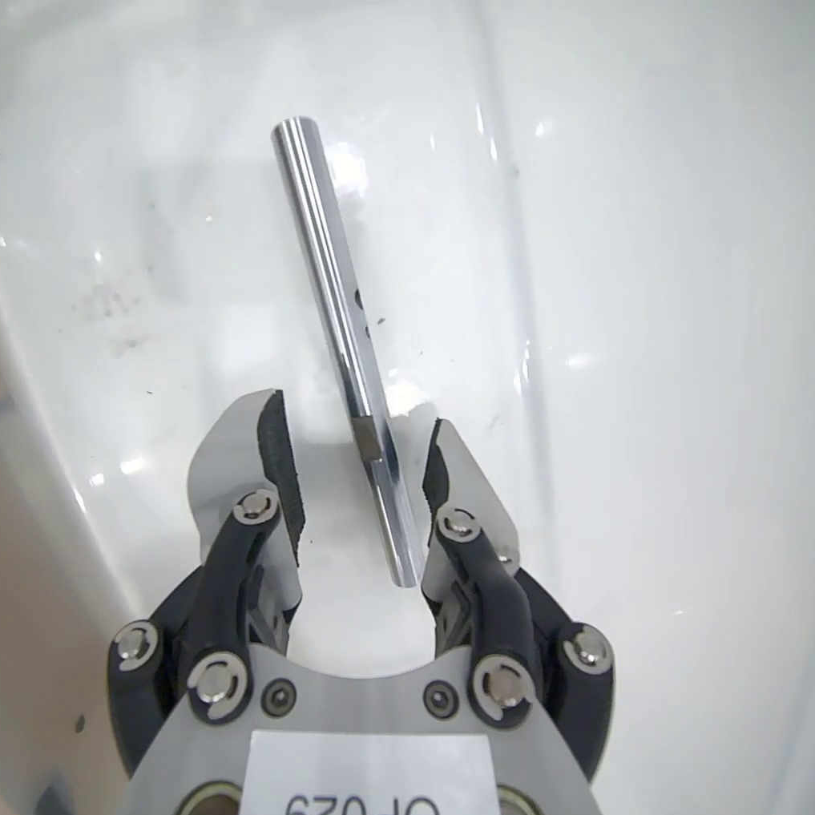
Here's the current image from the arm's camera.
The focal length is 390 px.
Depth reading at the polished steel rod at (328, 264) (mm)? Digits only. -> 108
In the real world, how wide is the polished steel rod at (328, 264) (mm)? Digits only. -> 13
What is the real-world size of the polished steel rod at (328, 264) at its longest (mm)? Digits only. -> 148
